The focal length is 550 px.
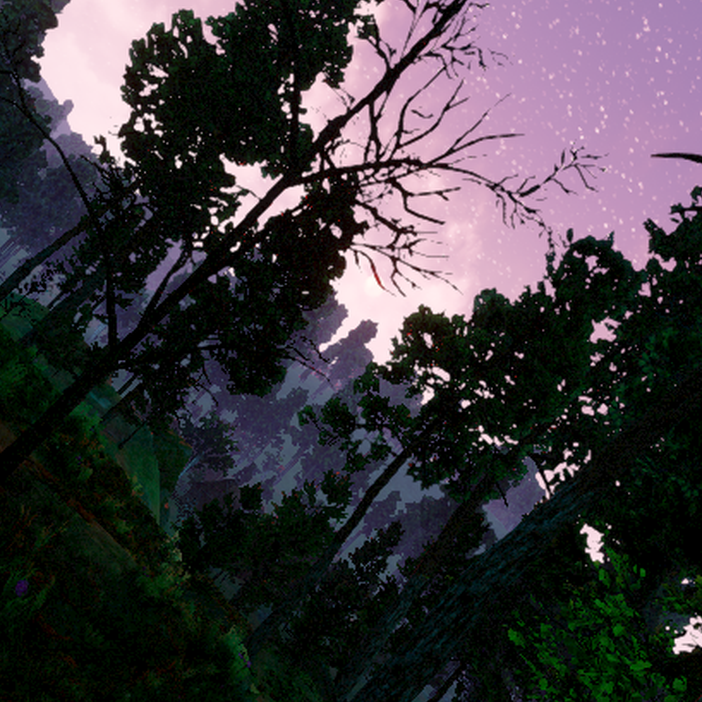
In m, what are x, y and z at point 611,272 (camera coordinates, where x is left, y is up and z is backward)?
(-11.81, 3.43, -25.57)

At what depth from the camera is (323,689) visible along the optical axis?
35.9 m

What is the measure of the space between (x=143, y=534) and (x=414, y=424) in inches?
727

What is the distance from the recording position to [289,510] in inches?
1901

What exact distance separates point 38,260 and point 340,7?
31294 millimetres

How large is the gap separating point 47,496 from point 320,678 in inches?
1495

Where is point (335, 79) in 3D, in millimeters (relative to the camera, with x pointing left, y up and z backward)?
(1372, 22892, -50078)

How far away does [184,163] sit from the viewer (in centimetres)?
4331

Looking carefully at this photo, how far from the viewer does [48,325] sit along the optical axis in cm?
4289

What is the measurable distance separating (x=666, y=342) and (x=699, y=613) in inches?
298

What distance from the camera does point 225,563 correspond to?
22.3 m

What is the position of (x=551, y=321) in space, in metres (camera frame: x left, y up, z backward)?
(-8.66, 1.14, -24.12)

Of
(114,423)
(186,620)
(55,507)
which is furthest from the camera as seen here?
(114,423)

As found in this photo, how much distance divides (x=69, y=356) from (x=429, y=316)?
35.8 meters

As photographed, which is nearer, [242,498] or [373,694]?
[373,694]

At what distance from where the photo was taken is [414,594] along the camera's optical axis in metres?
40.8

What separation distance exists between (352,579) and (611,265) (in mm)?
61433

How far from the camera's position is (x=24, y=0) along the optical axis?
280 feet

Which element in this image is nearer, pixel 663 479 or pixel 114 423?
pixel 663 479

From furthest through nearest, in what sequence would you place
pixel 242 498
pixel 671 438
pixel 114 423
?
pixel 114 423 > pixel 242 498 > pixel 671 438

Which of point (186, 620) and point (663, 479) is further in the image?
point (663, 479)

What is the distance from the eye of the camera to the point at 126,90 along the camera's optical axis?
144 ft

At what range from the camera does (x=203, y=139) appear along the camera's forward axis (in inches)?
1718
